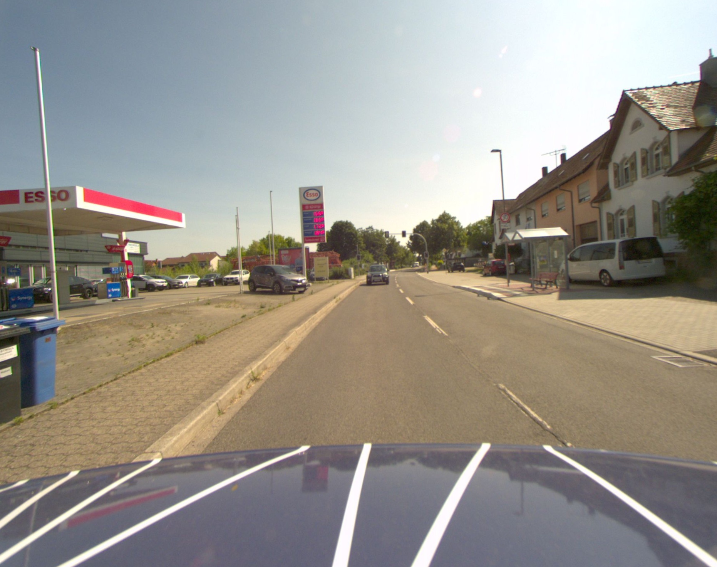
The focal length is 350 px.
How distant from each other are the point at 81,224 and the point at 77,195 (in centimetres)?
475

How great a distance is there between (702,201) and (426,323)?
12.4 meters

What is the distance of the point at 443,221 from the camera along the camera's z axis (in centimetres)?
7500

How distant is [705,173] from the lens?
12849 mm

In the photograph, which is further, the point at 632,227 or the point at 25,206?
the point at 632,227

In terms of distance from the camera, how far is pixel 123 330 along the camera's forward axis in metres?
9.18

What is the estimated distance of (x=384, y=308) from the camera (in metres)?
12.7

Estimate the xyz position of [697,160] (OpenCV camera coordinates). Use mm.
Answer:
(13049, -4729, 12910)

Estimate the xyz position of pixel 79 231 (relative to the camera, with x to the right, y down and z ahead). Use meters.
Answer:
(-13.99, -2.63, 17.88)

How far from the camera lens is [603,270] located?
14.9 meters

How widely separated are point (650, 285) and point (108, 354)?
58.3ft

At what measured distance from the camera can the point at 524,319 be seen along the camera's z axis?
9588 millimetres

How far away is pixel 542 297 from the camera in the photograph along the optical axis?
13.2 m

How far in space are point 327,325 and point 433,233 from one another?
68325 millimetres

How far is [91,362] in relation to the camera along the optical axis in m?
6.36

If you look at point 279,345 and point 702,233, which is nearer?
point 279,345

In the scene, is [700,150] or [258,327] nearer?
[258,327]

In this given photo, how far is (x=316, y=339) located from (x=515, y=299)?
872 cm

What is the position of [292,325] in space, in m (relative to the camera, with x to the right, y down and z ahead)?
(-1.77, 1.12, 9.61)

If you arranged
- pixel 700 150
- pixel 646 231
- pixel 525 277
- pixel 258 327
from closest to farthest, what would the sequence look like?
pixel 258 327, pixel 700 150, pixel 646 231, pixel 525 277

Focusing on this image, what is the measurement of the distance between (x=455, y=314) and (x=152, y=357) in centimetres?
809

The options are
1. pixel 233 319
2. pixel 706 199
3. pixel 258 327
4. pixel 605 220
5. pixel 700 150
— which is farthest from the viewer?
pixel 605 220

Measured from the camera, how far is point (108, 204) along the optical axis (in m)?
14.7
